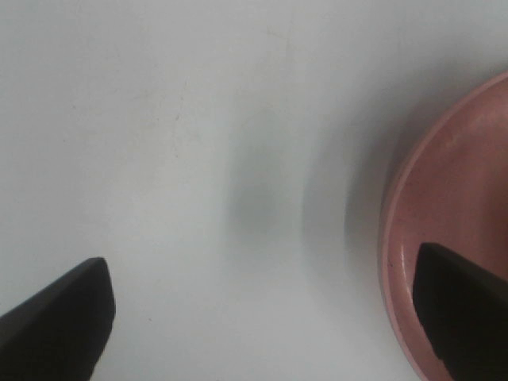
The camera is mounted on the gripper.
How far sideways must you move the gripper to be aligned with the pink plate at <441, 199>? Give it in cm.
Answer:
right by 10.9
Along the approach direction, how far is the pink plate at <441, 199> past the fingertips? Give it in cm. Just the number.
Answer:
10.6
